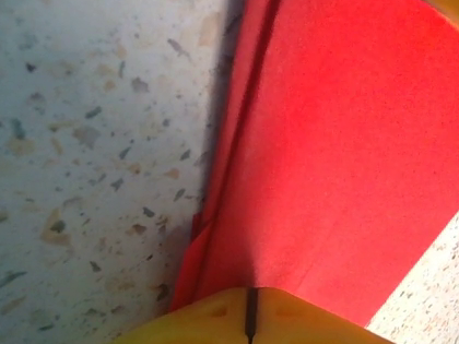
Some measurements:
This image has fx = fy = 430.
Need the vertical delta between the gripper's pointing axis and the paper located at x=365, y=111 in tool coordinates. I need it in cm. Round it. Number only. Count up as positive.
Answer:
+4
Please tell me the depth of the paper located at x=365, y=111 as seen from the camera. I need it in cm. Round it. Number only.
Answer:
9
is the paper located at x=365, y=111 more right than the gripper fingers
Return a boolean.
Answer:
true
